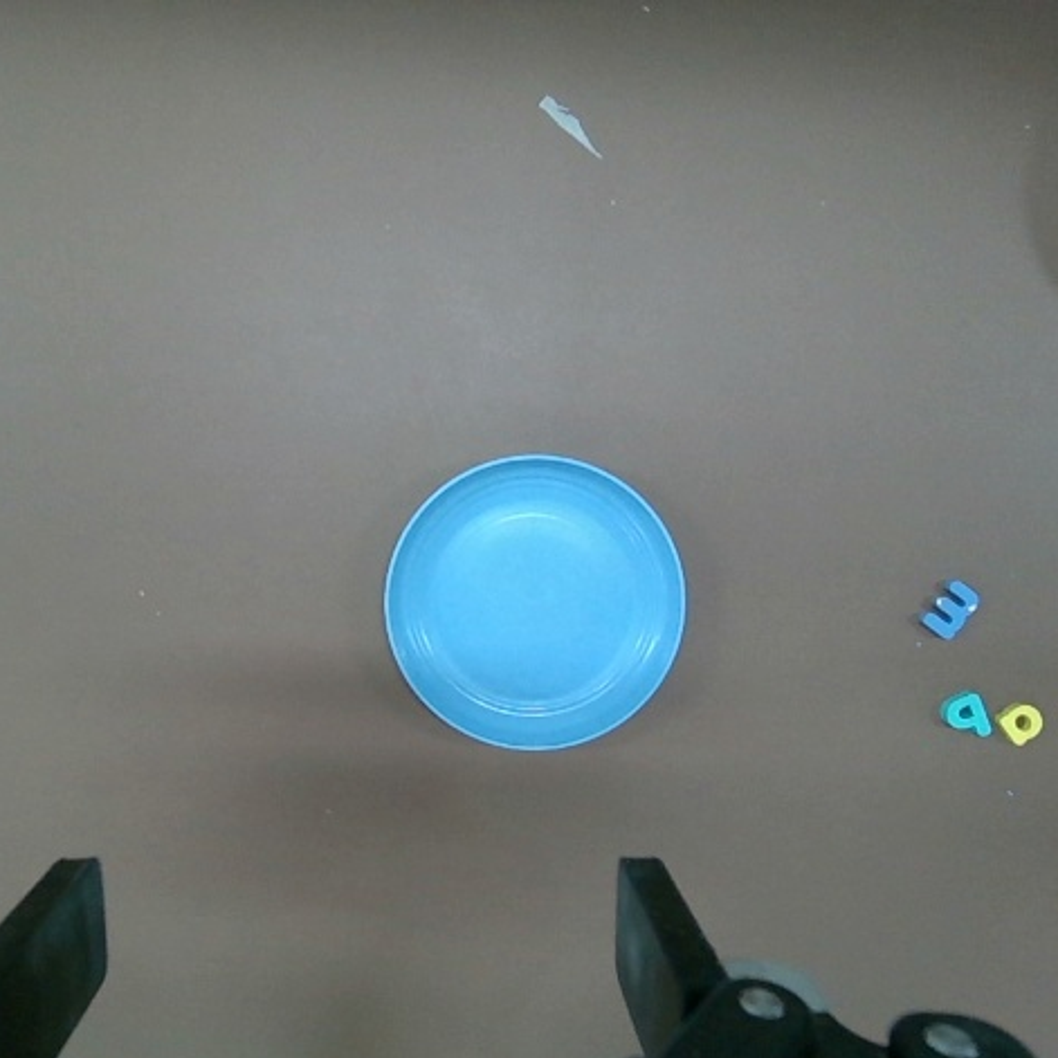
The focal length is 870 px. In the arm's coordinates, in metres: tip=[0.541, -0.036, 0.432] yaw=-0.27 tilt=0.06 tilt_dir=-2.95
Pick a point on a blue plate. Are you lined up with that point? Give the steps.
Blue plate: at (533, 578)
Going straight down, the gripper lands at: (439, 566)
Error right in the image ≈ 0.064 m
Error up in the image ≈ -0.008 m
Image right, in the arm's axes = (cos(yaw), sin(yaw)) = (cos(-0.27), sin(-0.27)) = (0.964, -0.267)
Image up, in the arm's axes = (-sin(yaw), cos(yaw)) = (0.267, 0.964)
Move = error right · image right + error up · image up = 0.064 · (0.964, -0.267) + (-0.008) · (0.267, 0.964) = (0.060, -0.025) m
New position = tip + move = (0.541, -0.036) + (0.060, -0.025) = (0.601, -0.061) m
Length of the move = √(0.060² + (-0.025)²) = 0.065 m
Lined up (within 0.02 m)? 0.065 ≥ 0.02, so no
